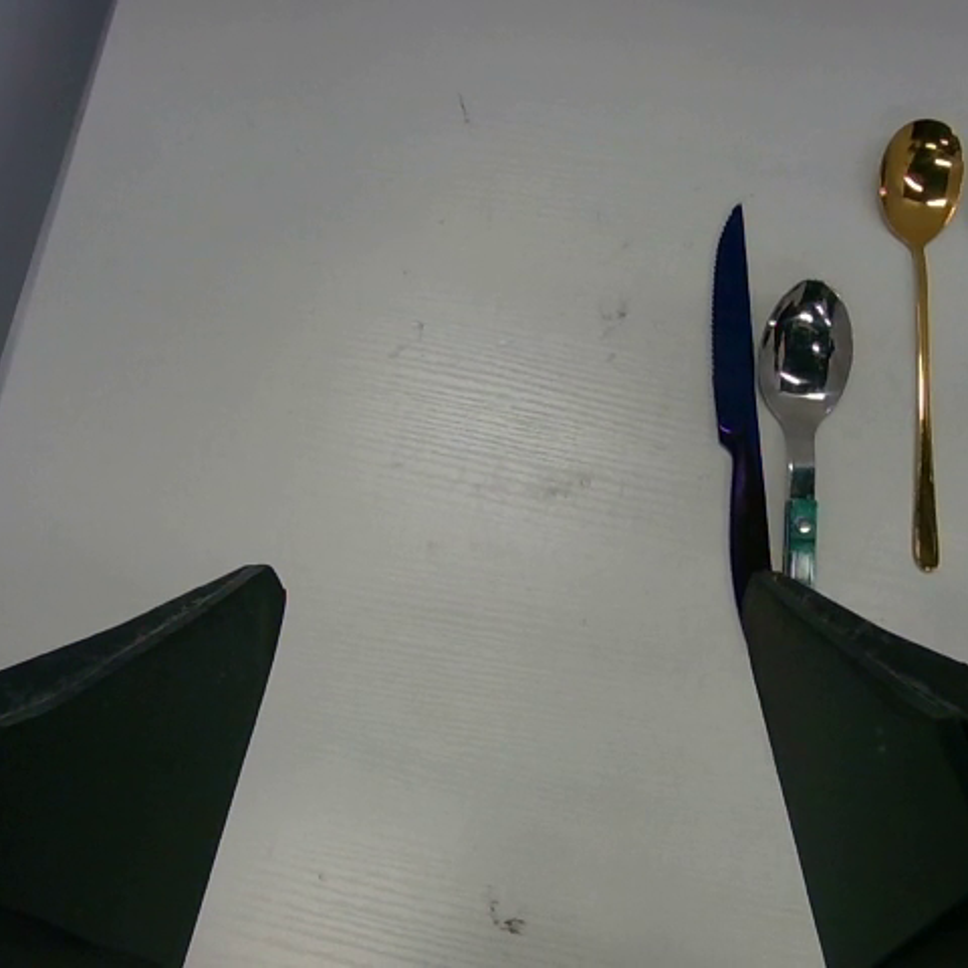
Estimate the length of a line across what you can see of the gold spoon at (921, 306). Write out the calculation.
Actual size ≈ 20.5 cm
Opposite edges: (921, 119), (921, 567)
Size in pixels = 567 - 119 = 448 px
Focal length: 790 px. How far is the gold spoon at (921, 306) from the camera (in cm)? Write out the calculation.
Distance = focal length × actual size / size in pixels = 790 × 20.5 / 448 = 36.1 cm
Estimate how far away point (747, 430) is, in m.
0.357
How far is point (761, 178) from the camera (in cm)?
37.8
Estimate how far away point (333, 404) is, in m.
0.367
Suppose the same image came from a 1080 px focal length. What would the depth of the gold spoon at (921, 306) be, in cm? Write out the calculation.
Distance = focal length × actual size / size in pixels = 1080 × 20.5 / 448 = 49.4 cm
